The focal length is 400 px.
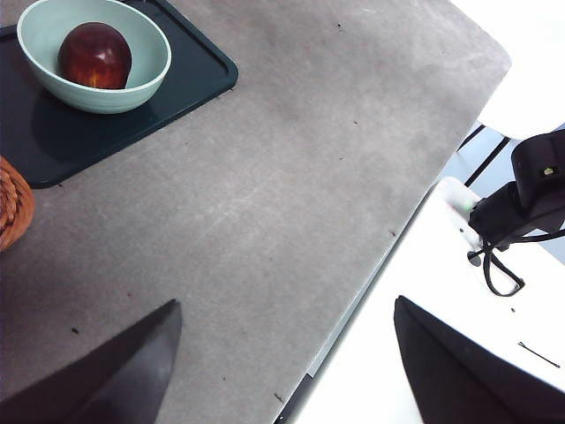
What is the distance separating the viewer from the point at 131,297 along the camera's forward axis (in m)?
0.311

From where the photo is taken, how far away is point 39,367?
0.877 feet

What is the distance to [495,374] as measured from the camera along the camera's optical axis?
0.078 m

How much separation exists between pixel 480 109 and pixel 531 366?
41.0 cm

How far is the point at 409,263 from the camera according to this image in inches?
17.35

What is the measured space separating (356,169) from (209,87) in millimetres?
193

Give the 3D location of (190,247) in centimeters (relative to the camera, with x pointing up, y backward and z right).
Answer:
(-3.1, -35.0, -8.6)

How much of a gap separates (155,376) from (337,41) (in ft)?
1.933

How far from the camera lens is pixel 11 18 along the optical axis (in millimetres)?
398

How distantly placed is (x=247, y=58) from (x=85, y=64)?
21.3 cm

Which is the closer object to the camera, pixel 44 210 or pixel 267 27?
pixel 44 210

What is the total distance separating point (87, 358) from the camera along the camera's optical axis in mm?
87

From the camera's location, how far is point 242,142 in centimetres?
43.3

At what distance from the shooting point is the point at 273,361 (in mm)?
329

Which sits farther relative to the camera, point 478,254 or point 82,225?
point 478,254

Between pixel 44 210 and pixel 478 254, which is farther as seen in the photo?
pixel 478 254

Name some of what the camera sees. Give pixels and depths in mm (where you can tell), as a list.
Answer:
- plum [95,56]: 341 mm
- bowl [141,79]

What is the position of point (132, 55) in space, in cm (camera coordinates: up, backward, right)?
(15.7, -40.2, -15.6)
